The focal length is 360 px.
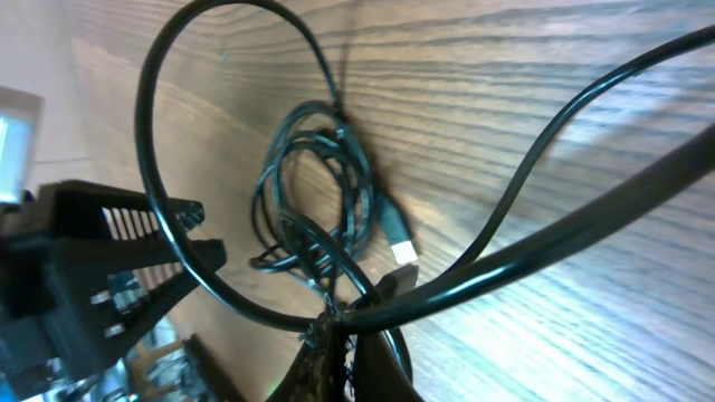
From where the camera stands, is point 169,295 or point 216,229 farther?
point 216,229

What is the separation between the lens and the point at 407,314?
0.079 m

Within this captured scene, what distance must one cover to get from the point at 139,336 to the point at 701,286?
0.800 ft

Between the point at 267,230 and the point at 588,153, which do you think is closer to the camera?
the point at 588,153

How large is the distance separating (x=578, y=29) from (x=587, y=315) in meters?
0.121

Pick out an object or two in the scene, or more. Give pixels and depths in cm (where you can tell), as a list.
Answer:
- flat plug (396, 241): 22.1 cm
- raised cord (525, 248)

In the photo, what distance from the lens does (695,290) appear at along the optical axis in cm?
13.4

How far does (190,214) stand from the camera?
0.244 metres

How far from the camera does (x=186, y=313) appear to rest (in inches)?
21.25

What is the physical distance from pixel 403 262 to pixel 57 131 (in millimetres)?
780

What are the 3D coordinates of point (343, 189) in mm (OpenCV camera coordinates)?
(-7, -7, 235)

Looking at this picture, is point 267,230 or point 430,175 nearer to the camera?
point 430,175

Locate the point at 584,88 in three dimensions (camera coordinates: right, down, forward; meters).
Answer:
(0.091, -0.044, 0.142)

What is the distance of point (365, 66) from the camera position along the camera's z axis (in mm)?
212

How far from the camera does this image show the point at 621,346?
0.155m

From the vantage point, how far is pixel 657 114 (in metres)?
0.129

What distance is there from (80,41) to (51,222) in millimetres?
567

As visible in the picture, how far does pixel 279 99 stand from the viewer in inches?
10.73
